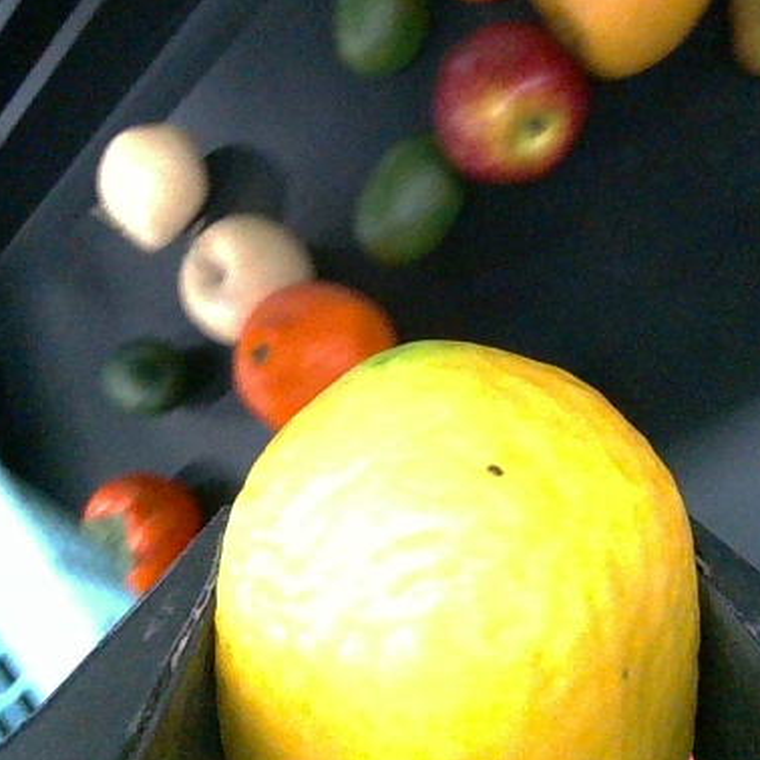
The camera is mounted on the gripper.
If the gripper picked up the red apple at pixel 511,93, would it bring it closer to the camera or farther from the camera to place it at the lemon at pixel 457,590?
Closer
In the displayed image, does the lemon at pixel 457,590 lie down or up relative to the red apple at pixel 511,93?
Down
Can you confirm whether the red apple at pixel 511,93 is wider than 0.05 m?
Yes
